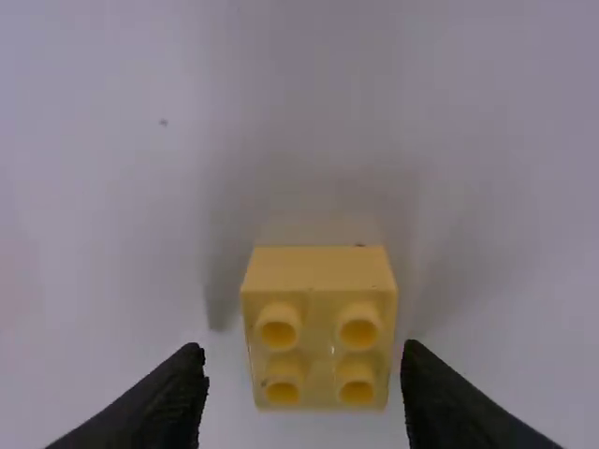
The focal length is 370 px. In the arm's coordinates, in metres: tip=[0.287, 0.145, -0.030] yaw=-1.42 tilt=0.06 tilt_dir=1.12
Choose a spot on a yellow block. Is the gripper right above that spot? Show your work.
Yellow block: at (318, 328)
Spot straight below the gripper: (303, 363)
Error right in the image: about 0.004 m
Error up in the image: about 0.021 m
Image right, in the arm's axes = (cos(yaw), sin(yaw)) = (cos(-1.42), sin(-1.42)) = (0.150, -0.989)
Image up, in the arm's axes = (-sin(yaw), cos(yaw)) = (0.989, 0.150)
Move = error right * image right + error up * image up = 0.004 * (0.150, -0.989) + 0.021 * (0.989, 0.150) = (0.021, -0.001) m
Target = tip + move = (0.287, 0.145) + (0.021, -0.001) = (0.308, 0.144) m
Length of the move = sqrt(0.021^2 + (-0.001)^2) = 0.021 m
Lined up (within 0.02 m)? 0.021 >= 0.02, so no
